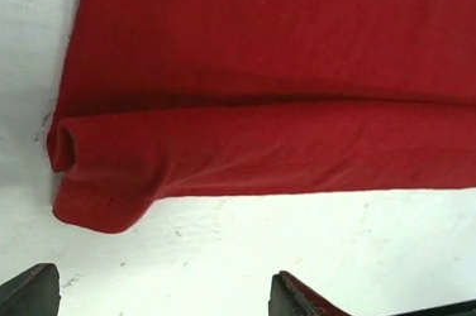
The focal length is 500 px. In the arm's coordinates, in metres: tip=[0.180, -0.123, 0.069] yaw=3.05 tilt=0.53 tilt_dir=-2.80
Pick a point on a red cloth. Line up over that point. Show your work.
Red cloth: at (258, 52)
Where the gripper would land: (106, 197)
Gap right in the picture ≈ 0.068 m
Gap up in the picture ≈ 0.040 m
Picture right, in the arm's axes = (cos(yaw), sin(yaw)) = (cos(3.05), sin(3.05)) = (-0.996, 0.091)
Picture up, in the arm's axes = (-sin(yaw), cos(yaw)) = (-0.091, -0.996)
Move = gap right × picture right + gap up × picture up = 0.068 × (-0.996, 0.091) + 0.040 × (-0.091, -0.996) = (-0.071, -0.034) m
Target = tip + move = (0.180, -0.123) + (-0.071, -0.034) = (0.109, -0.157) m
Distance to move = √((-0.071)² + (-0.034)²) = 0.079 m
Lined up already (within 0.02 m)? 0.079 ≥ 0.02, so no
